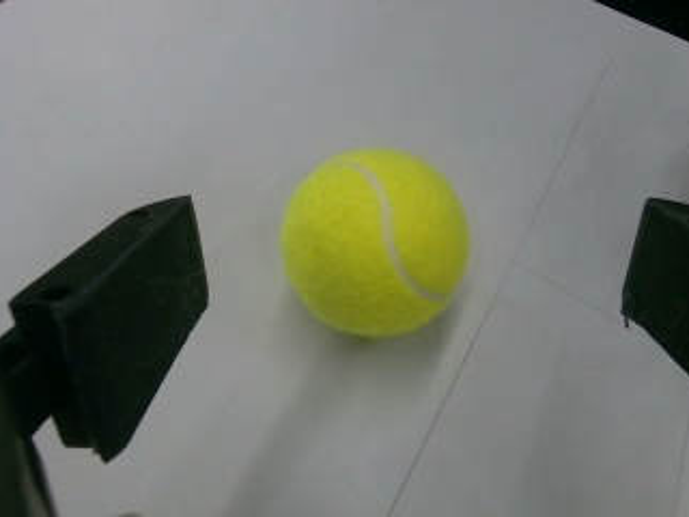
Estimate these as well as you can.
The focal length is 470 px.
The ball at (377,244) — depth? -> 5 inches
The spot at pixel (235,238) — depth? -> 8 inches
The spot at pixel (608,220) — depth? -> 9 inches
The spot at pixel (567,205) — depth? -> 9 inches
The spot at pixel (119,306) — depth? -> 3 inches
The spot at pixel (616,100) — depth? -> 11 inches
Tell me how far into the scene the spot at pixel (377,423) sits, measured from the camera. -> 7 inches
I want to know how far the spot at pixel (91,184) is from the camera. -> 8 inches
